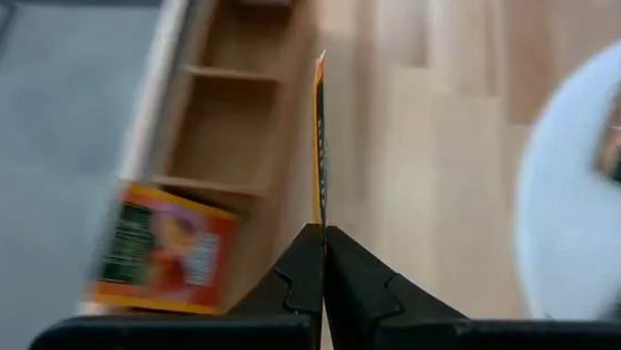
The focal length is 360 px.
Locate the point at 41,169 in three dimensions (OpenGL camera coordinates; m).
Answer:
(-0.918, 0.019, -1.187)

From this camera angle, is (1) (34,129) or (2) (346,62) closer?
(2) (346,62)

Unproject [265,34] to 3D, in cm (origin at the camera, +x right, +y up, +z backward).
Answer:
(-3.7, 11.3, -29.2)

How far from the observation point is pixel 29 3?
57.69 inches

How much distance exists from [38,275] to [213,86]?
3.874 ft

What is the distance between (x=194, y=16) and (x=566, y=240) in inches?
12.56

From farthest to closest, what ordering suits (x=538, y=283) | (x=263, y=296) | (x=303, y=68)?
(x=303, y=68) > (x=538, y=283) > (x=263, y=296)

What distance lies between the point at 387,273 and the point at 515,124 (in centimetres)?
23.8

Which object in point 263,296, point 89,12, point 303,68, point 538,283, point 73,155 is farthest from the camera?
point 89,12

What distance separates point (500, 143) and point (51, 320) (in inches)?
49.46

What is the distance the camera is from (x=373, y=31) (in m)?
0.30

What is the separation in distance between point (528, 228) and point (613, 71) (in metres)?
0.14

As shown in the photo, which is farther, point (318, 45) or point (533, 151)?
point (318, 45)

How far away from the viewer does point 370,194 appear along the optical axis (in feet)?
0.84

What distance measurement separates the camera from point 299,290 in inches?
2.58

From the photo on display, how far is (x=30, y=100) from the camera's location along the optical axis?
4.235ft

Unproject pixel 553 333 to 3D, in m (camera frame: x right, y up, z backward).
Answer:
(0.024, -0.016, -0.036)

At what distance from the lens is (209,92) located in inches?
9.88

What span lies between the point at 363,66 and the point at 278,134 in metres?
0.11

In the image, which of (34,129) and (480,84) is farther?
(34,129)

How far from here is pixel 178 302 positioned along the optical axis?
0.20m

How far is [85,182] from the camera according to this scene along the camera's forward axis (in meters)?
1.16

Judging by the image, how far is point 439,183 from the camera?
0.834 ft
